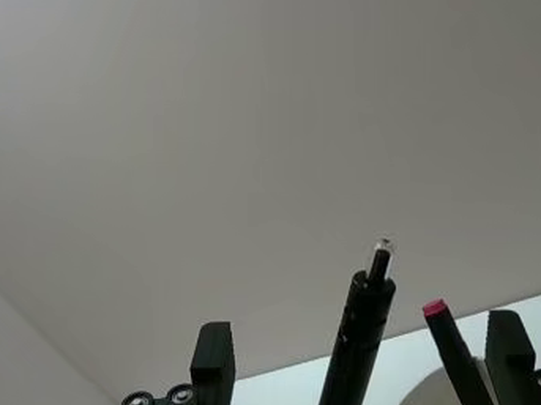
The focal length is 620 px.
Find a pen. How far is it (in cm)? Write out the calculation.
Position in the image: (352, 371)
Edges: (332, 354), (373, 365)
Apparent size = sqrt((373 - 332)**2 + (365 - 354)**2) = 42 px
Real size ~ 1.2 cm
Depth = focal length * real size / apparent size = 620 * 1.2 / 42 = 17.7 cm
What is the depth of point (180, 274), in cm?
74.4
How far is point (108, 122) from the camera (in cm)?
64.6
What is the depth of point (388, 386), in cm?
61.3
